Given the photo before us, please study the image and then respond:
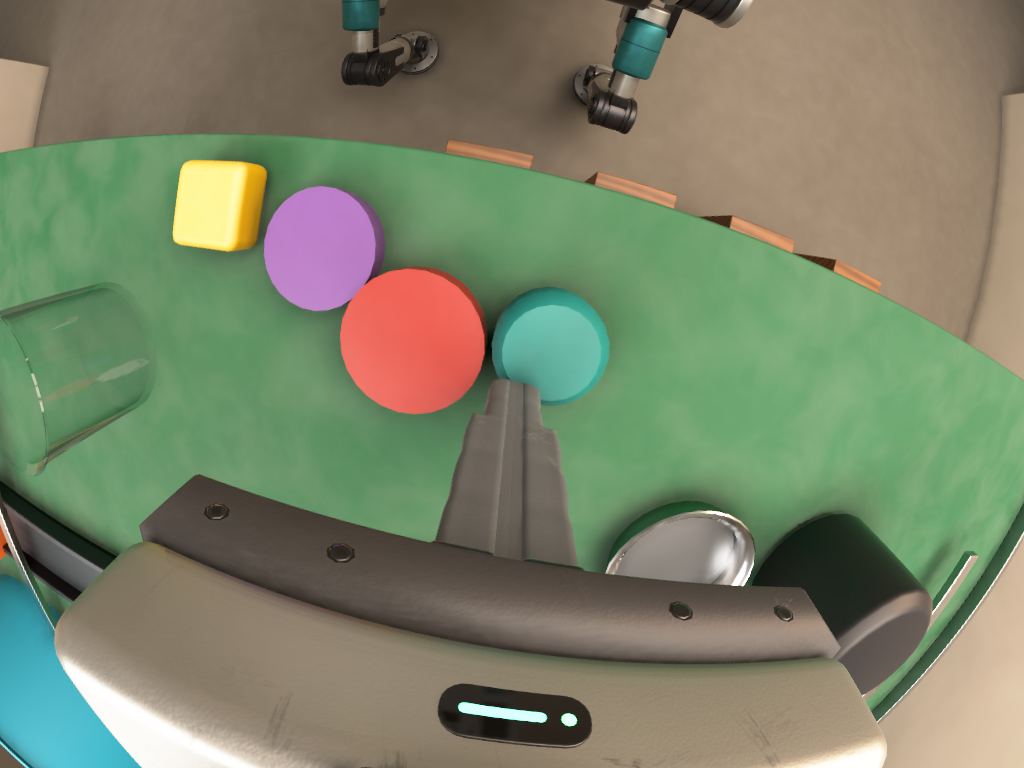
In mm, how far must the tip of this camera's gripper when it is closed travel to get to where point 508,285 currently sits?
58

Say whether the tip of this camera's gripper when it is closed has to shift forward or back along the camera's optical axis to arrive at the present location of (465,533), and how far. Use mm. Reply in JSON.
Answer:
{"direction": "back", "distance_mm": 112}

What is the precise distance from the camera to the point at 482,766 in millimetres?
38

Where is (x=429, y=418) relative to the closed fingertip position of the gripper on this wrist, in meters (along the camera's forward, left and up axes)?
(0.033, 0.043, -0.008)

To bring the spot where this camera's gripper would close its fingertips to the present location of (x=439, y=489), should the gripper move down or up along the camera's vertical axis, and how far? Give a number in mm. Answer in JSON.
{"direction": "down", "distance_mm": 50}

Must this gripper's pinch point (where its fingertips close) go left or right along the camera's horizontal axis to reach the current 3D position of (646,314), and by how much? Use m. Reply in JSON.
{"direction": "right", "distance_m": 0.068}

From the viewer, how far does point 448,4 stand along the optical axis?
727 millimetres

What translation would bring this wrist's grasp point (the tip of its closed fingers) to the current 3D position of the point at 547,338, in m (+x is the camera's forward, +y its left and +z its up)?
(-0.009, -0.016, 0.030)

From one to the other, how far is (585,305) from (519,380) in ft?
0.146

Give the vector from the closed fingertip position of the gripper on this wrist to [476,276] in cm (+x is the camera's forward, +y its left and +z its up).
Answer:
(0.9, 1.7, 6.2)

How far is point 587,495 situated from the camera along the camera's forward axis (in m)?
0.255

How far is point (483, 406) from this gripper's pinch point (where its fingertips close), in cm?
3.3

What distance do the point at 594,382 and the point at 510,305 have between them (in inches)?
2.06

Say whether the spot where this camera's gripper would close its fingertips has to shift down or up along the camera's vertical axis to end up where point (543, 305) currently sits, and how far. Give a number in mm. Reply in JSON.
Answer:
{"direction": "up", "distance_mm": 44}

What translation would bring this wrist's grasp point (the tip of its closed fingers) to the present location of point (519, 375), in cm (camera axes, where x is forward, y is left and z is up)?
(-0.3, -0.4, 1.4)

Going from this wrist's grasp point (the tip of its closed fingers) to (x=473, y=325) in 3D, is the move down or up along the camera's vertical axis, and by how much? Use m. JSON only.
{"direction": "up", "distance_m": 0.036}

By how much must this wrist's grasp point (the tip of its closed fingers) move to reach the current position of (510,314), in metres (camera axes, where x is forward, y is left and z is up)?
(-0.008, 0.000, 0.041)

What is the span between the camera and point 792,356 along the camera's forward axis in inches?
8.88

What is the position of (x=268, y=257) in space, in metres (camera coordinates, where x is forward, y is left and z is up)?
(0.198, 0.119, 0.062)

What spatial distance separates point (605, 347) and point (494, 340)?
50mm
